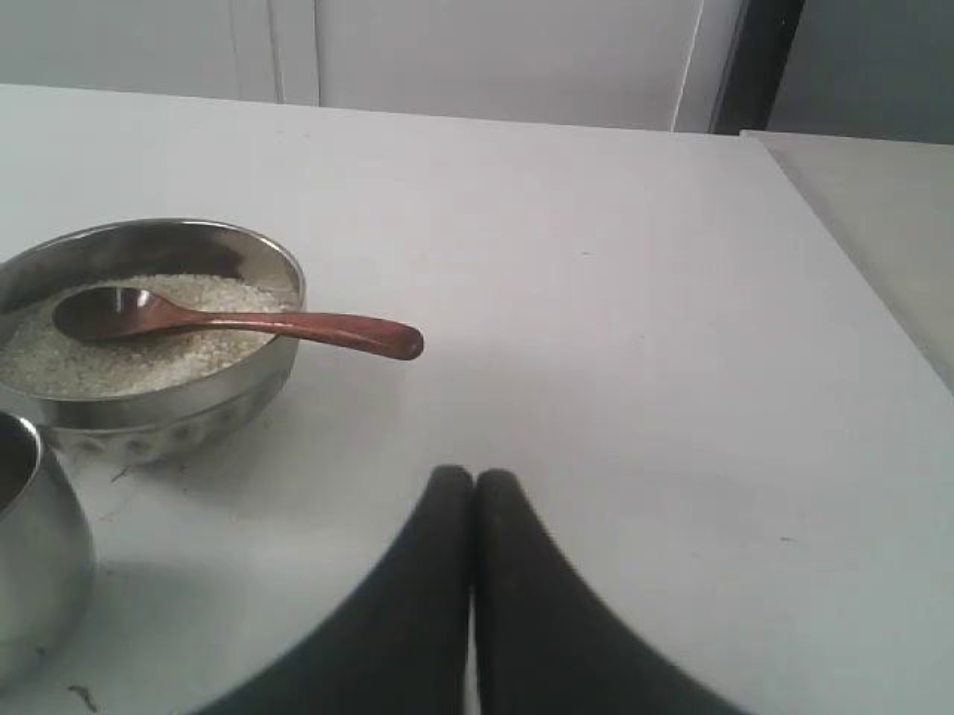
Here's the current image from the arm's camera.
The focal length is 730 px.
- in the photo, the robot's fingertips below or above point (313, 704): above
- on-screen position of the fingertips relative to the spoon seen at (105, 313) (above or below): below
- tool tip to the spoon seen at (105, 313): 11 inches
